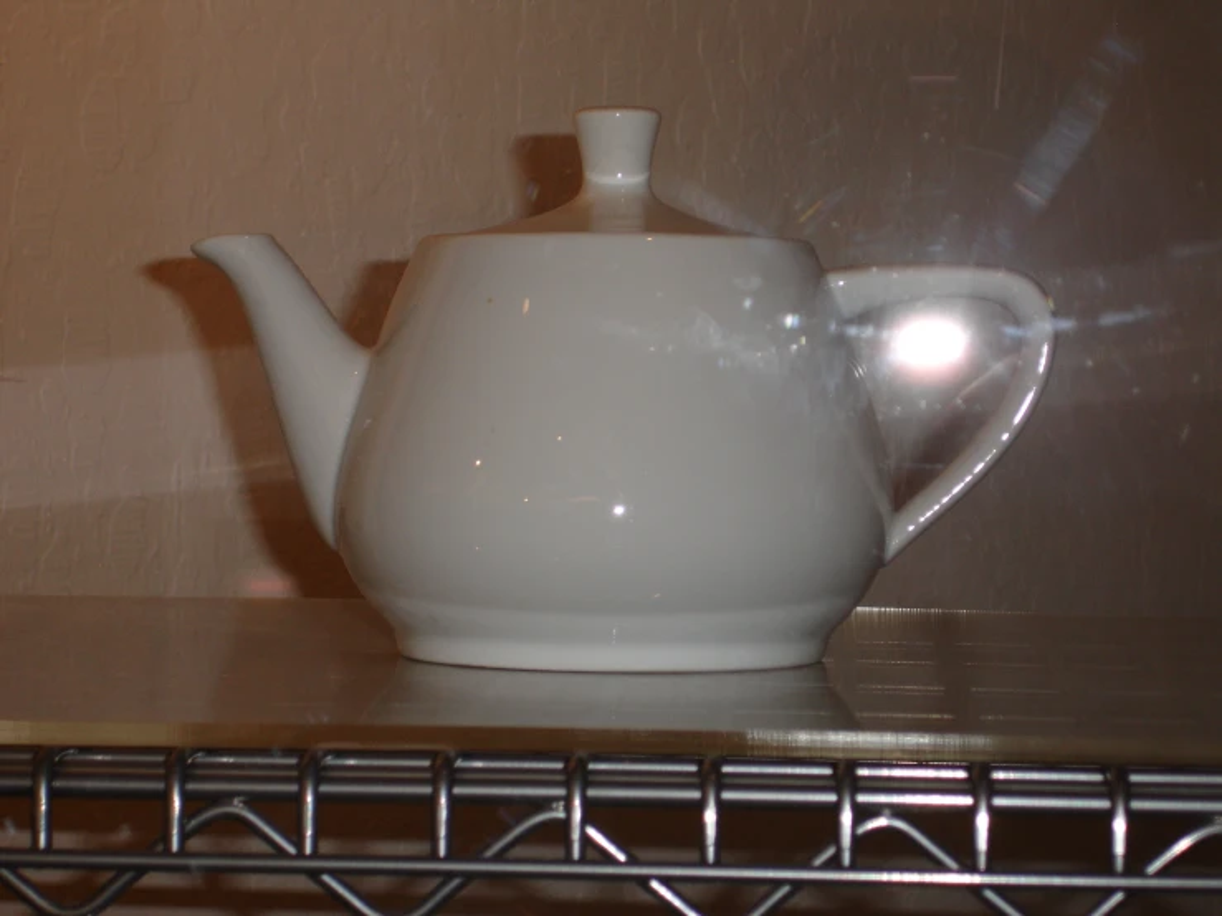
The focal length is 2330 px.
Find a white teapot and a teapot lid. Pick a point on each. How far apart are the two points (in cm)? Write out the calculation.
White teapot: pixel (609, 432), depth ≈ 68.6 cm
Teapot lid: pixel (614, 184), depth ≈ 75.3 cm
Offset across the image ≈ 8.1 cm
Depth offset = 75.3 - 68.6 = 6.7 cm
Straight-line distance = sqrt(offset across the image^2 + depth offset^2) = sqrt(8.1^2 + 6.7^2) = 10.5 cm
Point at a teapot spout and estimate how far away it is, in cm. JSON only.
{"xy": [298, 361], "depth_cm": 73.6}
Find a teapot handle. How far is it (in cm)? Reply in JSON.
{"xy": [1011, 405], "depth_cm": 73.9}
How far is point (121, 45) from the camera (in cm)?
97.9
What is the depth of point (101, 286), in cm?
97.5
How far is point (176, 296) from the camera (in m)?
0.976
